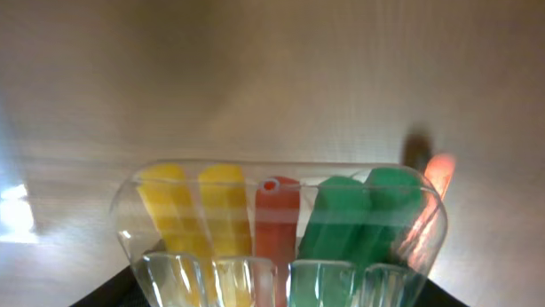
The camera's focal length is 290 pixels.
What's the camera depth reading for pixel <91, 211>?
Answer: 23.8 cm
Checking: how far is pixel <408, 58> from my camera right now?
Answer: 18.9 cm
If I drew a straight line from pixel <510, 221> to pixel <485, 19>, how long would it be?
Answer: 16.1 cm
